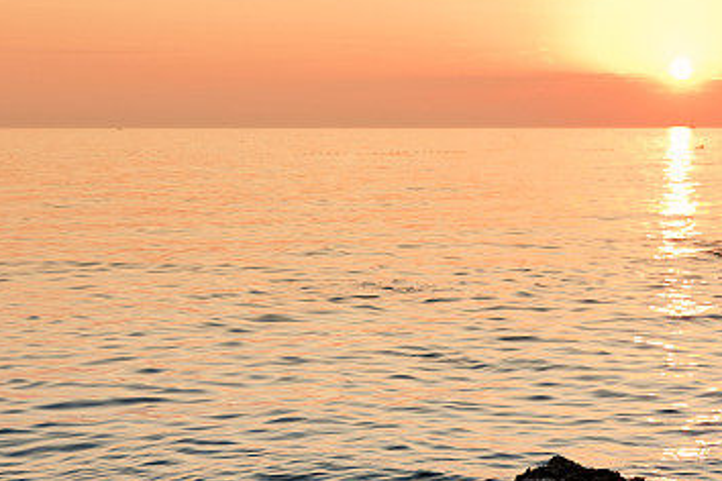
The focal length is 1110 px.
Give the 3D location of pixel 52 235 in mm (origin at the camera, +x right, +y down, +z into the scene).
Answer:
(-15844, -168, 58720)

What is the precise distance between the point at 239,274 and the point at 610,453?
28371 mm

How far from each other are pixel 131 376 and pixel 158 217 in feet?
160

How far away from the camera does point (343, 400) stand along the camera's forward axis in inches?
890

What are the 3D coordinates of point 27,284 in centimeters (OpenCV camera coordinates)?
(-1185, 163, 4057)

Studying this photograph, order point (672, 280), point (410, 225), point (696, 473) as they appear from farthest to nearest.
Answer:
point (410, 225), point (672, 280), point (696, 473)

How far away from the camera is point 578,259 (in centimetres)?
5114

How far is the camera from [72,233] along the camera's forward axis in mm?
59906

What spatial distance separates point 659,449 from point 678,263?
31666 millimetres

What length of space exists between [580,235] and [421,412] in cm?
4399

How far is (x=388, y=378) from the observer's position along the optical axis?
81.7ft

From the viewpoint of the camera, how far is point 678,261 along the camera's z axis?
49.3 meters

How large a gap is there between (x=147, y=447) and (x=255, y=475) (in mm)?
2666

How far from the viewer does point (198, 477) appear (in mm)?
17079

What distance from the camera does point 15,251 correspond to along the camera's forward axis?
5099 centimetres

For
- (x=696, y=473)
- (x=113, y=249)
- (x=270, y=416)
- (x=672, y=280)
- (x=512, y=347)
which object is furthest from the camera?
(x=113, y=249)

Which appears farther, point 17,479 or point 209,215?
point 209,215

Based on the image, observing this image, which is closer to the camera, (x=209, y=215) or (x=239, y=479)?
(x=239, y=479)

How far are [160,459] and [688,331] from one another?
18056 millimetres

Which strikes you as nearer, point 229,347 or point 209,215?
point 229,347

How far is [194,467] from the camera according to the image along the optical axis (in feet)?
57.9

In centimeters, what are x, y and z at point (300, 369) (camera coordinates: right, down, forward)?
(-139, 304, 2600)

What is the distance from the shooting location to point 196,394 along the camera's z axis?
76.3ft
